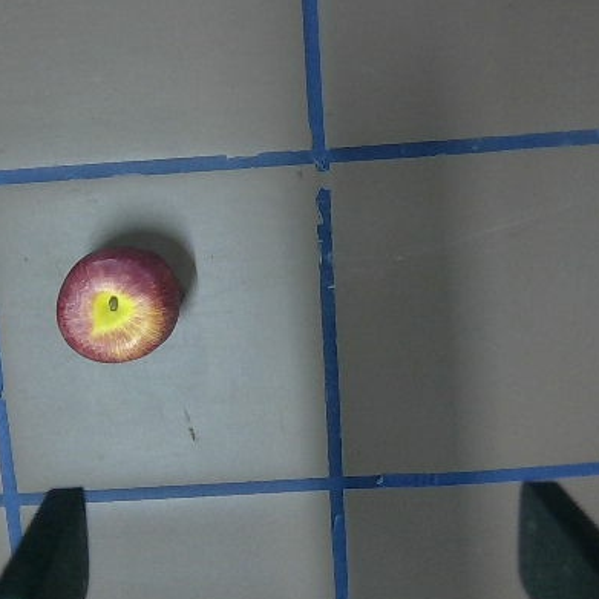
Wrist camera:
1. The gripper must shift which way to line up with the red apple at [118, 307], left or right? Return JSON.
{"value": "left"}
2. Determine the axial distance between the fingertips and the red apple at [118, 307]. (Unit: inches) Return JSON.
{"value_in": 11.0}
